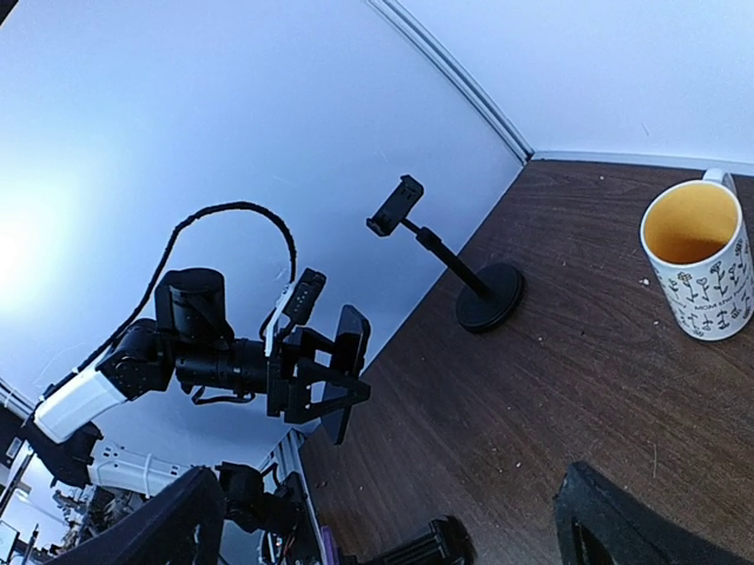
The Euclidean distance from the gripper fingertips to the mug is 0.341 m.
